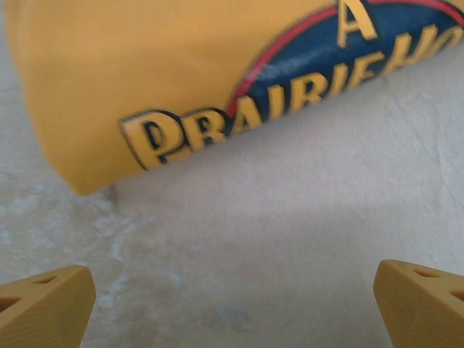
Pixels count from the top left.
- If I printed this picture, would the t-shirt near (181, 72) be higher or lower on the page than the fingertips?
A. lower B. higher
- B.
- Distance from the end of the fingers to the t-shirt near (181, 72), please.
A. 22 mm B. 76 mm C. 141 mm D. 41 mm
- B.
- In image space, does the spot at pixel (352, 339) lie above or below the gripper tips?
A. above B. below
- B.
